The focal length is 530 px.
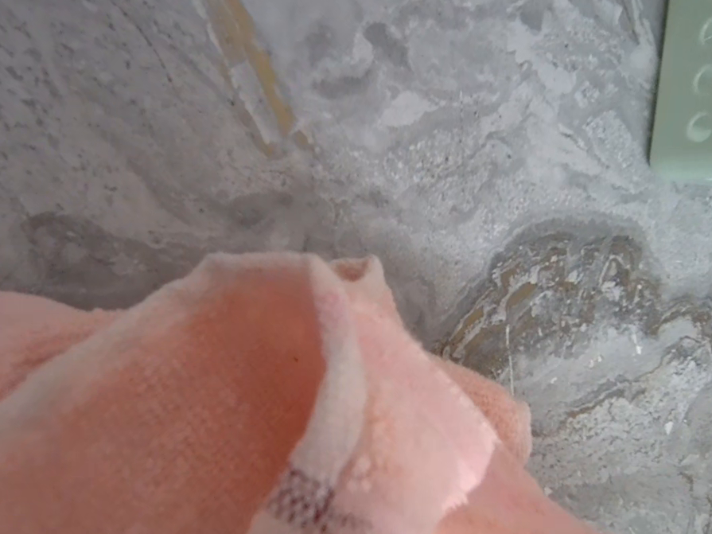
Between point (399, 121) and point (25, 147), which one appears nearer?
point (25, 147)

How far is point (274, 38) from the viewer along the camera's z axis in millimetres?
148

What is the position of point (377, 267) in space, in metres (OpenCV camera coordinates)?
(0.006, 0.001, 0.152)

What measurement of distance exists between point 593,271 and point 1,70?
7.51 inches

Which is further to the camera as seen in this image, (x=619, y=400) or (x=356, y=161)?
(x=619, y=400)

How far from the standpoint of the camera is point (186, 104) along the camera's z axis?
0.458 feet

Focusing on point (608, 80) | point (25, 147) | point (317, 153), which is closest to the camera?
point (25, 147)

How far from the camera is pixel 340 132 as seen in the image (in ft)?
0.52

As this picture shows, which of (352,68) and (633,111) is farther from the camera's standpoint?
(633,111)

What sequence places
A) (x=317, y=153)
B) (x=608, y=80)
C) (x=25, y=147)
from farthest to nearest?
(x=608, y=80) > (x=317, y=153) > (x=25, y=147)

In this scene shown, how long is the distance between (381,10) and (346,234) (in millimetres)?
59

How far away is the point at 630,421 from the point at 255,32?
20.3 cm

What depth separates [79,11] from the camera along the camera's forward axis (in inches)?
5.10

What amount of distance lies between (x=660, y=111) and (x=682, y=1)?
3.6 cm

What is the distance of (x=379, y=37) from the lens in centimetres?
16.0

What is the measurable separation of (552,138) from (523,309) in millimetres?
57

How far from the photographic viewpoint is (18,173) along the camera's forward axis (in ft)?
0.41

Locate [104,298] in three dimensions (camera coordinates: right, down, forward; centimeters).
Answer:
(-6.1, 0.8, 13.4)

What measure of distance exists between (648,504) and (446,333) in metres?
0.15

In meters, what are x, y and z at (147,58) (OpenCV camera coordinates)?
(-0.049, -0.045, 0.136)

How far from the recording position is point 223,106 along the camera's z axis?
0.14m

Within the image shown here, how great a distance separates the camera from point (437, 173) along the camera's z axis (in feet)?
0.56

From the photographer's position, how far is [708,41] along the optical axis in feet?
0.62
